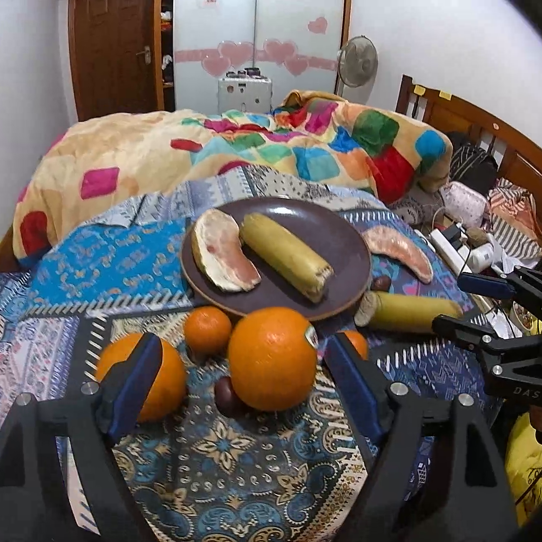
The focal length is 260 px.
<question>how wide would u say the big stickered orange seen at 273,345 is
(Unit: cm)</question>
<answer>Maybe 5.0 cm.</answer>
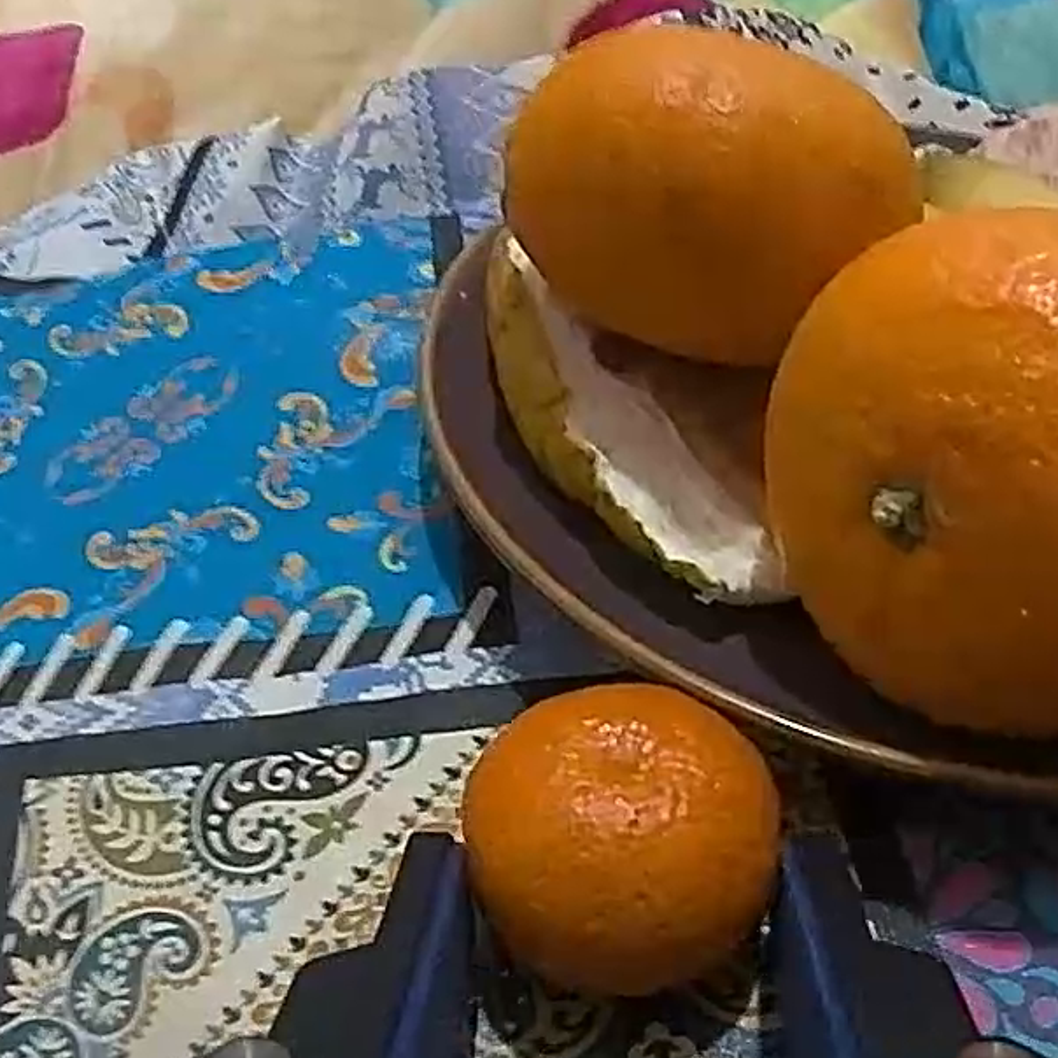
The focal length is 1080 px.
<question>how wide would u say the mandarin seen at 619,825 is
(Unit: cm)</question>
<answer>Maybe 3.5 cm.</answer>
